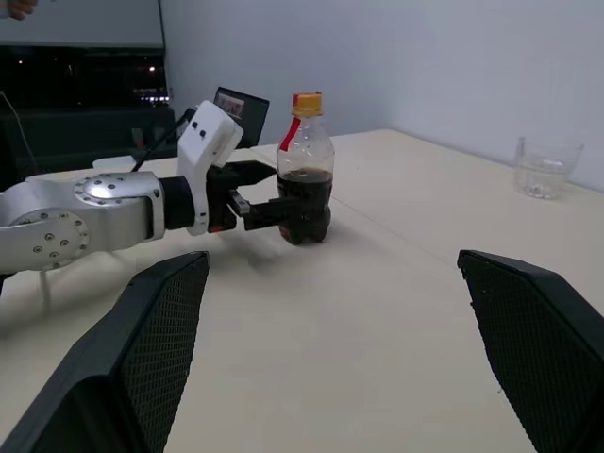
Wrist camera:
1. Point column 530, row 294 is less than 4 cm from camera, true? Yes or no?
No.
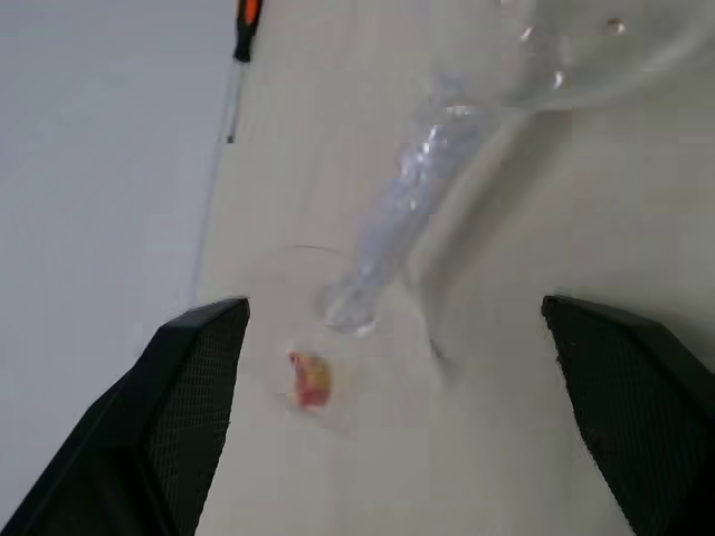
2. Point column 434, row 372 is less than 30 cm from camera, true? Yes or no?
Yes.
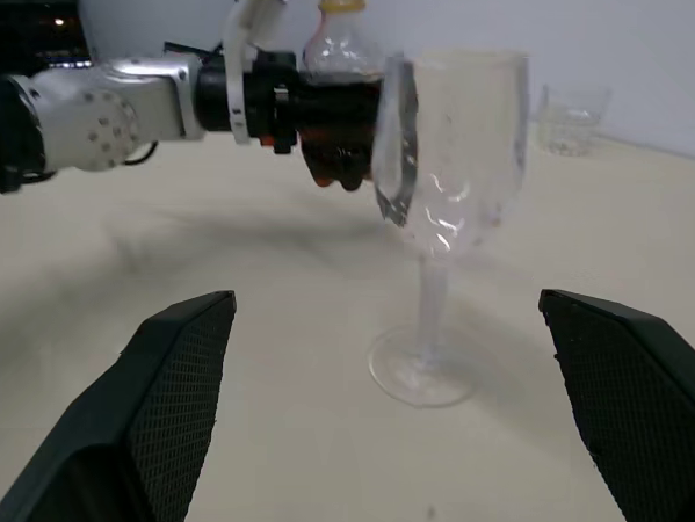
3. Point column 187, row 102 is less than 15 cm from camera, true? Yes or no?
No.
